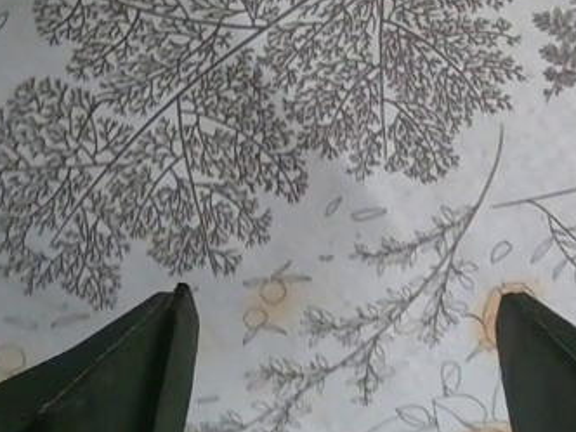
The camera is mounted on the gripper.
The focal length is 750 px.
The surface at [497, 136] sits 0.191 metres from the camera.
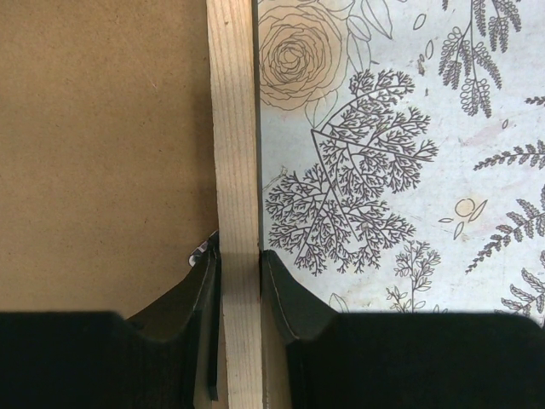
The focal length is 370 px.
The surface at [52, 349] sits 0.030 metres from the camera.
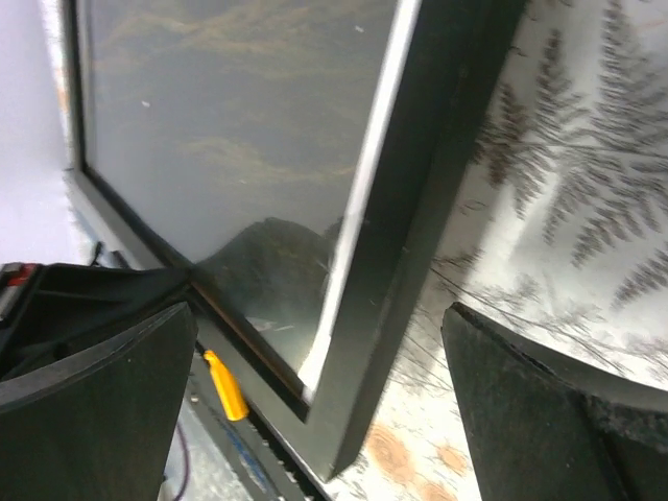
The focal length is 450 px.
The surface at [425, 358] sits 0.226 metres from the camera.
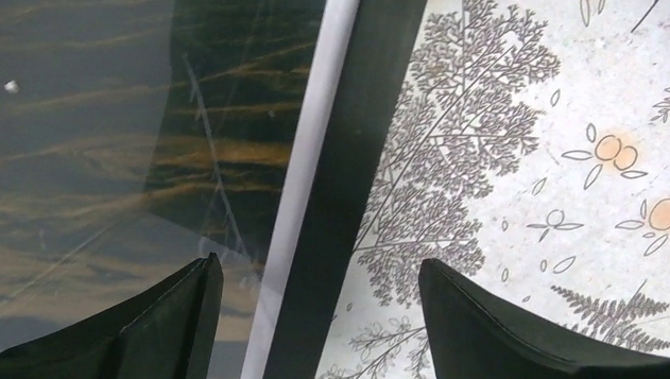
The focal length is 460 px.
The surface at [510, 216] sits 0.177 metres from the camera.
